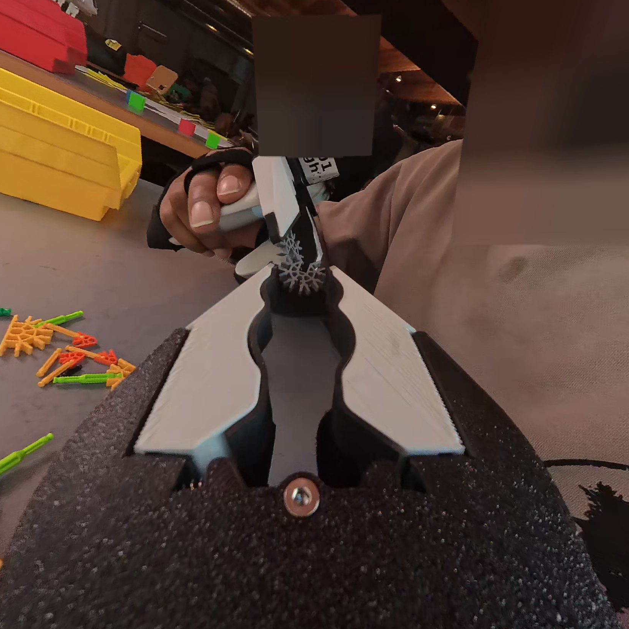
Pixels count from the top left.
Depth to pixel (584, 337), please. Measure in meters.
0.207 meters.
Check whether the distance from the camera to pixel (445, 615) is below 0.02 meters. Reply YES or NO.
NO.
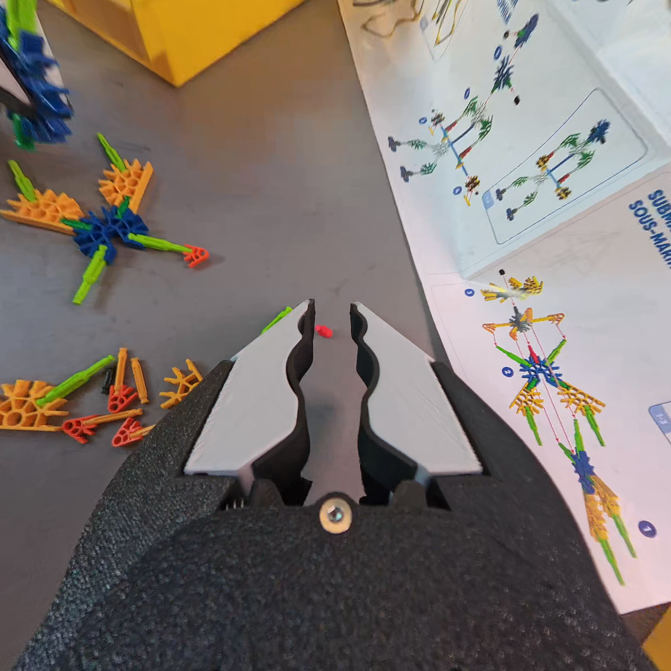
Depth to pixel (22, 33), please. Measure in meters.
0.094 meters.
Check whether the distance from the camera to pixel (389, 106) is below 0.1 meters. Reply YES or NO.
NO.
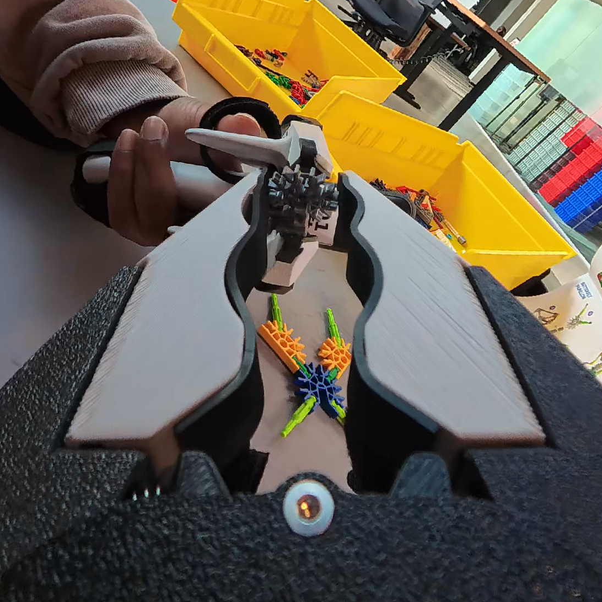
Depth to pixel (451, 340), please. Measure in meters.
0.081 meters.
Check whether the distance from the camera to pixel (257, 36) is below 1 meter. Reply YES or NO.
YES.
